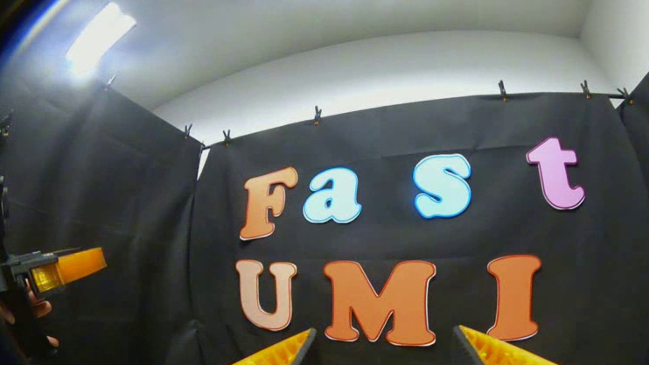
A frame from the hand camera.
more remote of point (523, 275) and point (320, 327): point (320, 327)
more remote of point (401, 164) and point (544, 220): point (401, 164)
more remote of point (508, 265) and point (494, 184): point (494, 184)
viewer distance to point (472, 256): 52.9 centimetres
3D dist point (472, 256) to point (401, 164): 31.5 centimetres
point-to-point distance point (523, 275)–point (508, 265): 4.4 centimetres
